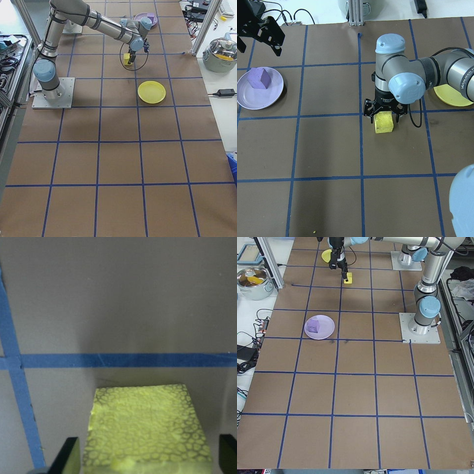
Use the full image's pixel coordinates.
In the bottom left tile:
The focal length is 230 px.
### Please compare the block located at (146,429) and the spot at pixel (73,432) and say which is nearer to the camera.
The block located at (146,429).

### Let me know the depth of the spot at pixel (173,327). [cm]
The depth is 13 cm.

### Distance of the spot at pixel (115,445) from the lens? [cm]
11 cm or so.

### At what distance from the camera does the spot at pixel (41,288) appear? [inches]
Maybe 5 in.

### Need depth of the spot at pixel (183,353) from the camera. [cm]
Maybe 14 cm.

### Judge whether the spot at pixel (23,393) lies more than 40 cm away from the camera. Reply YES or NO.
NO

